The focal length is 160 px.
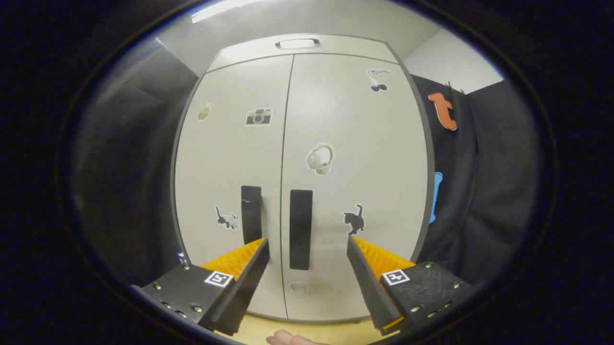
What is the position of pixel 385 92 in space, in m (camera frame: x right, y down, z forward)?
(0.155, -0.189, 0.235)

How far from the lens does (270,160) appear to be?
0.249m

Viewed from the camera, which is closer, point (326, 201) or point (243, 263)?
point (243, 263)

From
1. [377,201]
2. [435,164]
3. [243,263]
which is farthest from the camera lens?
[435,164]

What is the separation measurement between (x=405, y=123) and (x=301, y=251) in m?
0.312

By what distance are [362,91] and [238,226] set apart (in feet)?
1.225

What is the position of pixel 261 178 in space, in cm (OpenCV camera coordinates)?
(-7.7, 0.3, 24.9)

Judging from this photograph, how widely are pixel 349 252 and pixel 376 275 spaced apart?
0.066 metres

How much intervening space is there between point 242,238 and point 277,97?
0.311 meters

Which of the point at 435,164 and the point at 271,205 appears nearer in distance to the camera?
the point at 271,205

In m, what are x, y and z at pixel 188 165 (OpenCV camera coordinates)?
(-0.271, -0.028, 0.271)

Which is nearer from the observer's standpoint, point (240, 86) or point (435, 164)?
point (240, 86)

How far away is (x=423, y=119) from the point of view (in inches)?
8.77

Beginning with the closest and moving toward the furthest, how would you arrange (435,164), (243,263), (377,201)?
(243,263)
(377,201)
(435,164)

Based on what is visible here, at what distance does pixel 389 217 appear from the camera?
22.9 centimetres

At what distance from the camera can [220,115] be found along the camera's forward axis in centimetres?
26.3

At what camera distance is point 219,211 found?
0.256 m

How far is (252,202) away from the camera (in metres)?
0.214

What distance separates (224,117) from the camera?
0.261 metres

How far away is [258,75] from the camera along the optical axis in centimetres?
26.1

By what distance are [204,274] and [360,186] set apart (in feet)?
0.777

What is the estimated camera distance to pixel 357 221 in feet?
0.770

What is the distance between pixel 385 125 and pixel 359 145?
0.230 feet
